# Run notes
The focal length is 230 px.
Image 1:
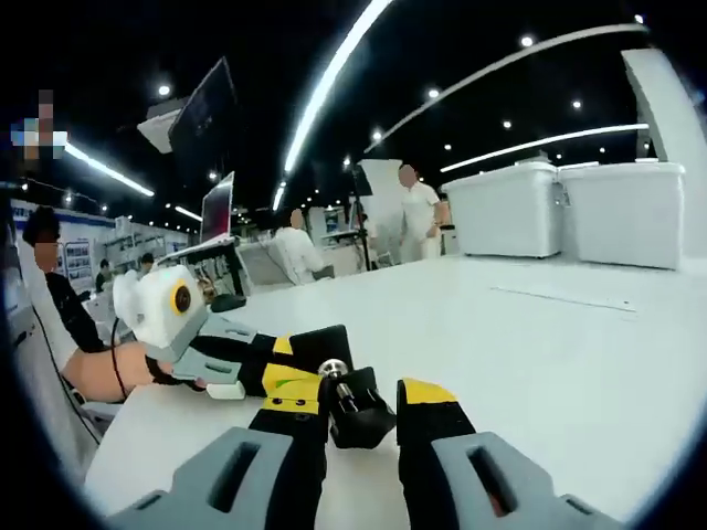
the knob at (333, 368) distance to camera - 16 centimetres.
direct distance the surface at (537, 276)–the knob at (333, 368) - 46 centimetres.
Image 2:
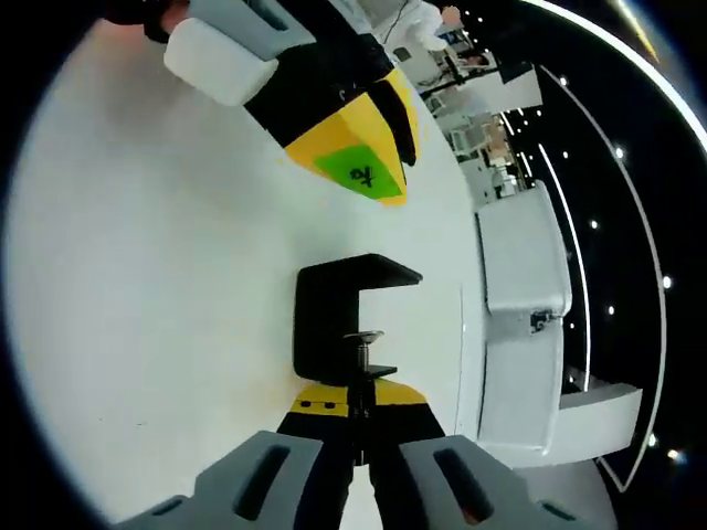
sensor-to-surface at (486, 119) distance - 273 centimetres.
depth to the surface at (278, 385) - 10 centimetres.
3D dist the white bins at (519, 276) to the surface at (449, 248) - 38 centimetres.
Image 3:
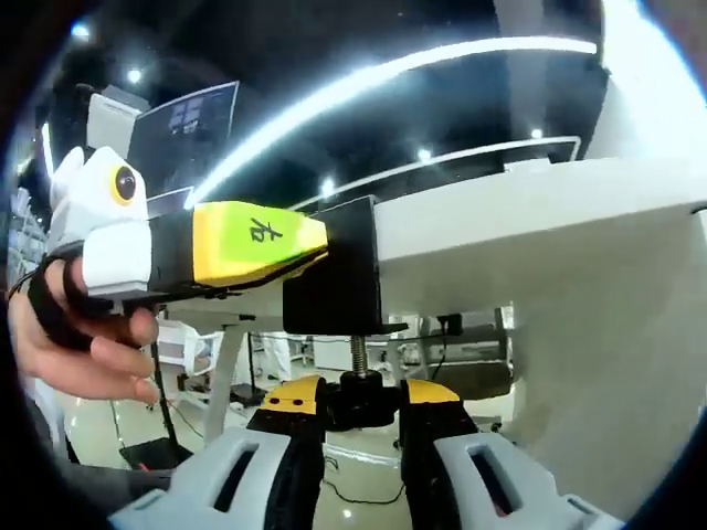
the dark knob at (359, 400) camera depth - 9 centimetres.
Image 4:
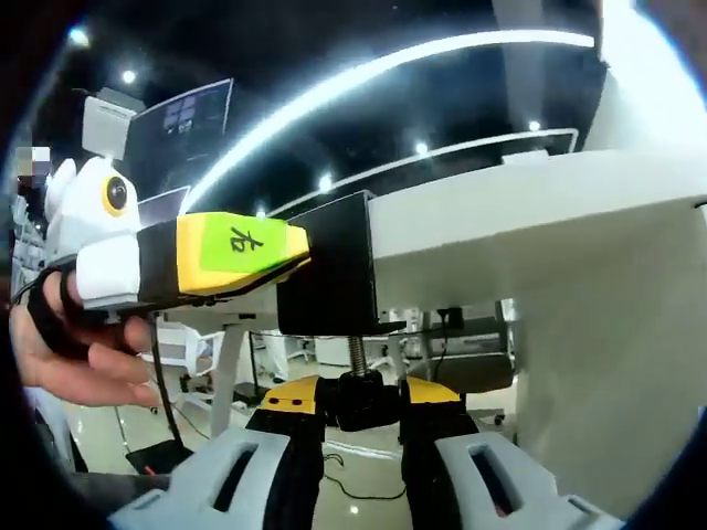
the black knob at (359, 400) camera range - 9 centimetres.
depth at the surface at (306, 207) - 423 centimetres.
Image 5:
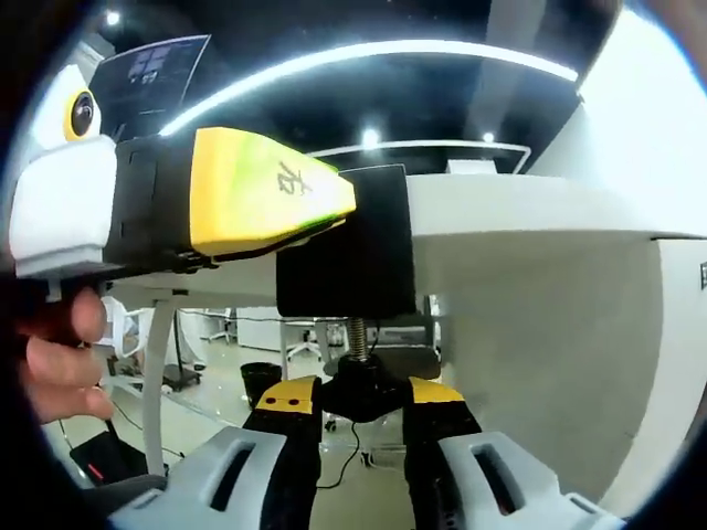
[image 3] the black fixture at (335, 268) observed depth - 9 centimetres.
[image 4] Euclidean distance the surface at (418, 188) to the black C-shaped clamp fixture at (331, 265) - 4 centimetres.
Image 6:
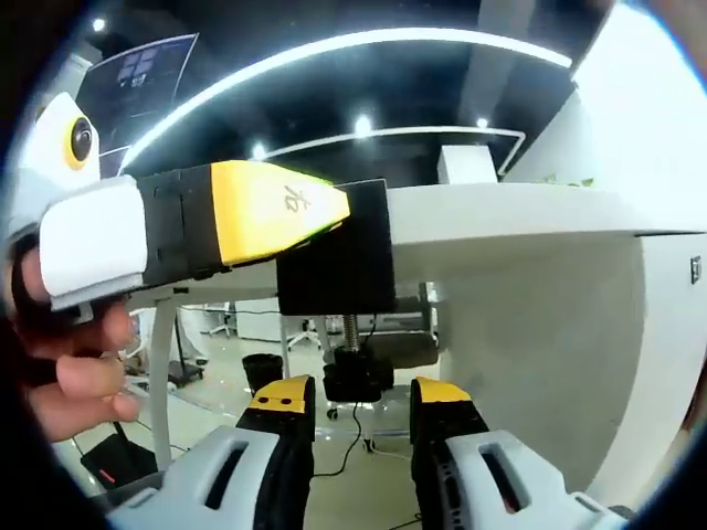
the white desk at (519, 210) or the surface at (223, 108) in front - The white desk at (519, 210).
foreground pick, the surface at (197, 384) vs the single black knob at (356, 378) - The single black knob at (356, 378).
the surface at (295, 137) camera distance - 301 centimetres.
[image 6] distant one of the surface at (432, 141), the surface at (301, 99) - The surface at (432, 141).
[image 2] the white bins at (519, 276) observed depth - 58 centimetres.
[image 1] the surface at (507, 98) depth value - 244 centimetres.
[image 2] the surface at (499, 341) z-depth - 59 centimetres.
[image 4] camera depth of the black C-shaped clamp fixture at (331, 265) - 9 centimetres.
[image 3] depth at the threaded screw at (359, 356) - 10 centimetres.
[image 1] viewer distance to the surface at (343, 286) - 60 centimetres.
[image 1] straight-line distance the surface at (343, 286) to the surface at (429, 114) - 402 centimetres.
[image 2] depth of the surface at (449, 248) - 37 centimetres.
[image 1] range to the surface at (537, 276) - 40 centimetres.
